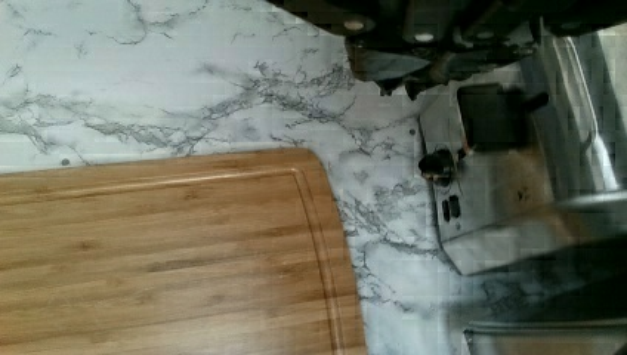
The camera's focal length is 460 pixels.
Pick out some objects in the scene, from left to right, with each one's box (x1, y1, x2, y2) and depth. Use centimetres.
- wooden cutting board: [0, 149, 365, 355]; 34.9 cm
- silver toaster: [417, 37, 627, 275]; 25.4 cm

